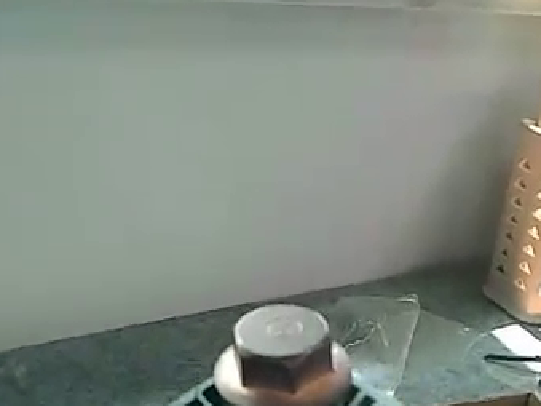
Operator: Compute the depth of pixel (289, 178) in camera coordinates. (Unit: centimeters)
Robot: 58.3 centimeters
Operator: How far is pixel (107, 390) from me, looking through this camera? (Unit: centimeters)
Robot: 48.3 centimeters
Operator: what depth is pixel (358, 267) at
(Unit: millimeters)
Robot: 658 millimeters
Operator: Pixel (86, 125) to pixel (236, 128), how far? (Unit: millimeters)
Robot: 111 millimeters
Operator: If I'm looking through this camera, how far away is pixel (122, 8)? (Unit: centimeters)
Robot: 47.6 centimeters
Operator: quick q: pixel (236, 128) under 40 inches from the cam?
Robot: yes
